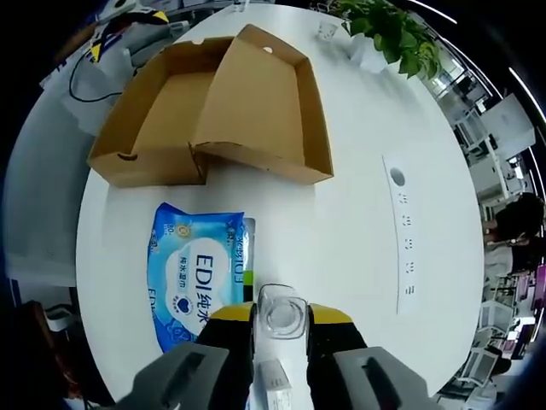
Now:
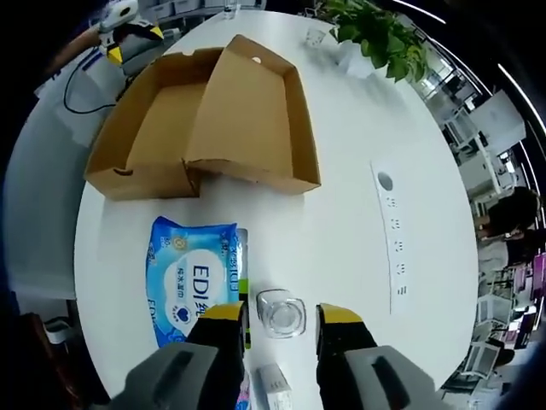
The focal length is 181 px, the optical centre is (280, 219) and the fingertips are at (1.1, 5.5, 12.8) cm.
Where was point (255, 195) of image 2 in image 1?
[265, 183]
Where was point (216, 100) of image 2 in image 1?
[226, 87]
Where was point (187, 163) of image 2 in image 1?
[194, 147]
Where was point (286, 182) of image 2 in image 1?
[298, 171]
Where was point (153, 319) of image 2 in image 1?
[153, 308]
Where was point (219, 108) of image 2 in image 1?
[230, 93]
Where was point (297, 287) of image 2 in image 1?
[303, 281]
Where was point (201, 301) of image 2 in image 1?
[204, 291]
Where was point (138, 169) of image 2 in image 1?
[143, 153]
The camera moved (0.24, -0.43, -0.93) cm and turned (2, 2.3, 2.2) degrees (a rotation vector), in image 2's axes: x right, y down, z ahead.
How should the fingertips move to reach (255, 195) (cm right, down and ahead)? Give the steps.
Match in image 1: (265, 183)
Lens distortion: small
Corrected for the turn = (265, 183) rotated by (-2, -2.3, -2.2) degrees = (257, 190)
Shift in y = 190 - 195 = -5 px, too small to triangulate
Depth ~ 24.7 cm
Right of the camera ~ -3.5 cm
Down from the camera ~ -3.4 cm
From the fingertips = (right, down, depth) - fingertips = (-3.5, -3.4, 24.7) - (1.1, 5.5, 12.8) = (-4.6, -8.9, 11.9) cm
If I closed now, would that point be between the fingertips? no
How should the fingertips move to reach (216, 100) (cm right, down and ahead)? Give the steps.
Match in image 1: (226, 87)
Lens distortion: too large to triangulate
Depth ~ 18.1 cm
Right of the camera ~ -8.2 cm
Down from the camera ~ -15.1 cm
From the fingertips = (right, down, depth) - fingertips = (-8.2, -15.1, 18.1) - (1.1, 5.5, 12.8) = (-9.3, -20.6, 5.3) cm
If I closed now, would that point be between the fingertips? no
